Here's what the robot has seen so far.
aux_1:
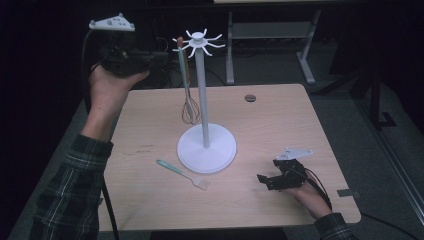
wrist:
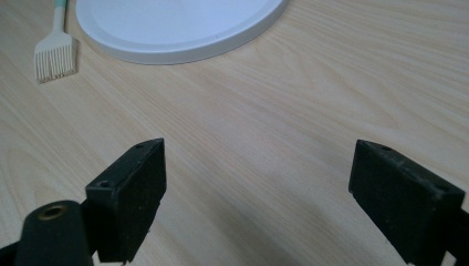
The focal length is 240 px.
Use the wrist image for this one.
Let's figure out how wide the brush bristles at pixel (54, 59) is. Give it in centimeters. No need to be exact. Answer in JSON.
{"value_cm": 3}
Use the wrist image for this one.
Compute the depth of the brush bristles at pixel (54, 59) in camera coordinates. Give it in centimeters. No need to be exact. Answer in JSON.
{"value_cm": 19}
